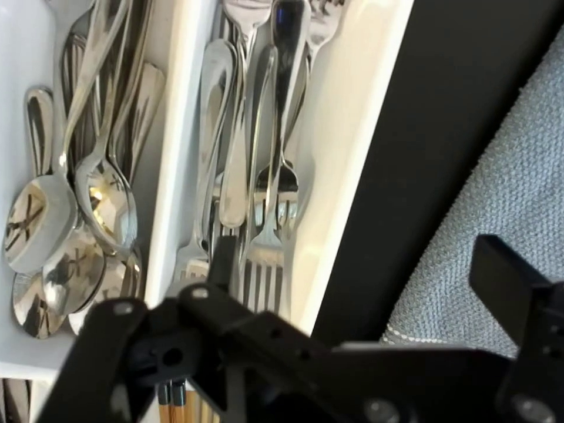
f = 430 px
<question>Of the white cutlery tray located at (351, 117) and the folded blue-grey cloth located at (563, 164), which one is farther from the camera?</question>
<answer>The folded blue-grey cloth is farther.</answer>
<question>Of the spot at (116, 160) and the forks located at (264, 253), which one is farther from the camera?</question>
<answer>The forks located at (264, 253) is farther.</answer>
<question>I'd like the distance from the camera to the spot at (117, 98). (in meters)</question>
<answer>It's 0.223 m away.</answer>
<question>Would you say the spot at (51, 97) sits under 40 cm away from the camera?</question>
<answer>yes</answer>
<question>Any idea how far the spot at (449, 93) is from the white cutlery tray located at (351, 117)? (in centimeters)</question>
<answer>About 8.5 cm.</answer>
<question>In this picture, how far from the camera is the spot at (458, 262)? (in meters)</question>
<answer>0.294 m, roughly.</answer>
